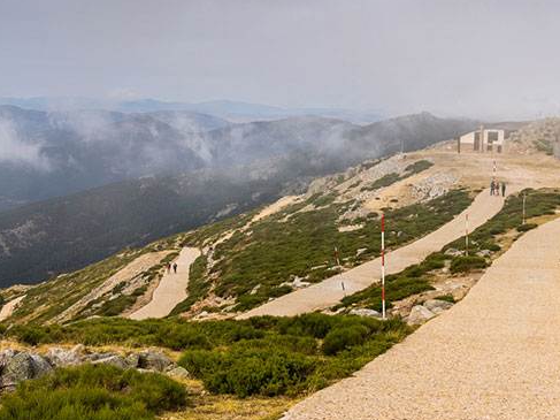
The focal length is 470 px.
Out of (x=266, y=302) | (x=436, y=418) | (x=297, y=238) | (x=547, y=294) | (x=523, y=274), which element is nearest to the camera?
(x=436, y=418)

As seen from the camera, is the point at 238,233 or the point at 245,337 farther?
the point at 238,233

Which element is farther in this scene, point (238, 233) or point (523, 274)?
point (238, 233)

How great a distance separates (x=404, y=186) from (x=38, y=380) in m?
53.3

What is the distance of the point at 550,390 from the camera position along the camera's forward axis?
7332mm

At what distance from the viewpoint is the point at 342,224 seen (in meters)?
45.7

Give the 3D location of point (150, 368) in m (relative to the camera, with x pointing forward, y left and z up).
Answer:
(9.54, 2.40, -3.03)

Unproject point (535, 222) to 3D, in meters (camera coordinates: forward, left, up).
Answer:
(30.07, -17.49, -0.90)

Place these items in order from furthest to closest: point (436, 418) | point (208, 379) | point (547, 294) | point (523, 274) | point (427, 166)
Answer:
point (427, 166) > point (523, 274) > point (547, 294) > point (208, 379) > point (436, 418)

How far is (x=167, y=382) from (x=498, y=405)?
5187mm

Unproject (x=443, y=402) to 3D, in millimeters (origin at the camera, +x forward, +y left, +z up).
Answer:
(7061, -2547, -3001)

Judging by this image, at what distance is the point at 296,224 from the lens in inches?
2176

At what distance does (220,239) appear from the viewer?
243 ft

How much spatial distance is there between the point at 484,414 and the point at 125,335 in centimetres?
996

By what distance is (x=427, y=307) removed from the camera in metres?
14.4

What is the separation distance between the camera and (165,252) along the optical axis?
7664 cm

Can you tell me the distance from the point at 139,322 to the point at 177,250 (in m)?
60.8

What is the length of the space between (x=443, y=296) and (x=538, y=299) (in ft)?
10.0

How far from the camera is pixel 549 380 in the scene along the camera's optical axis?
7.81 metres

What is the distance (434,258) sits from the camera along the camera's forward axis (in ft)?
74.4

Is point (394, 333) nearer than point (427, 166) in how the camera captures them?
Yes

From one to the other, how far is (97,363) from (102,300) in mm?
46149

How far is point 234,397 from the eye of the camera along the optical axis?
8.30m
